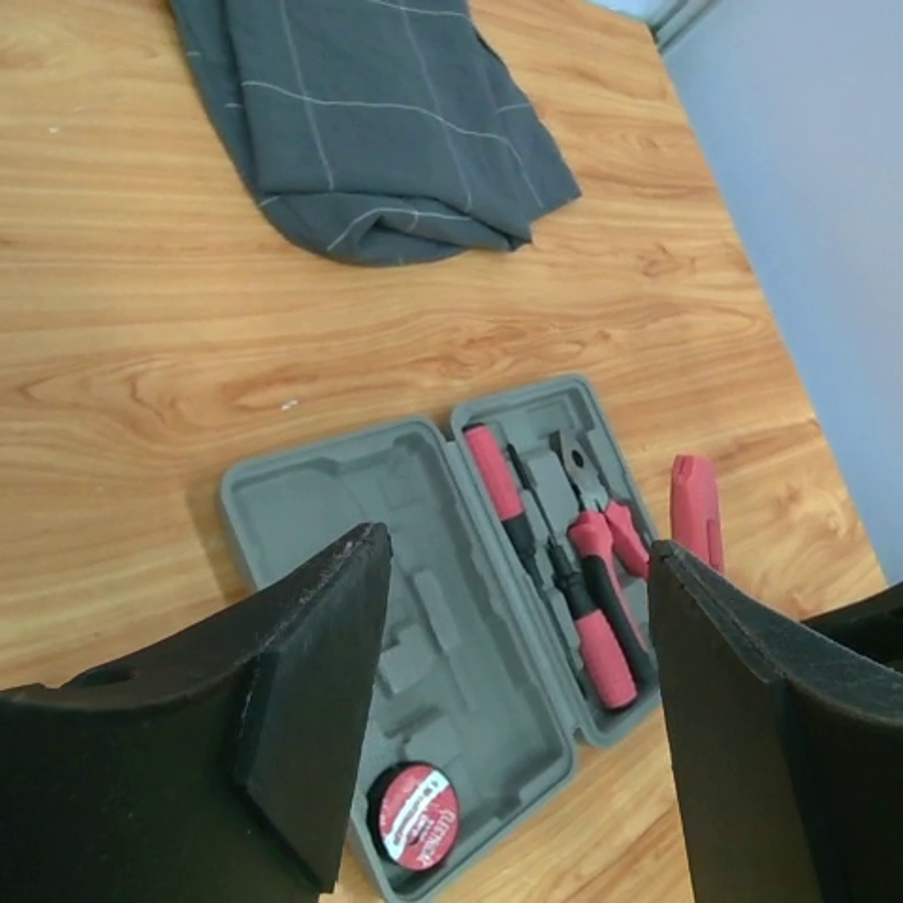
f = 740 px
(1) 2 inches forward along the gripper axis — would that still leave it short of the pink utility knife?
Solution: yes
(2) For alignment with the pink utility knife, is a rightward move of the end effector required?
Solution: yes
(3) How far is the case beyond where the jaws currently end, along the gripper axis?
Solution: approximately 2.7 inches
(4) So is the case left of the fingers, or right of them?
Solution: left
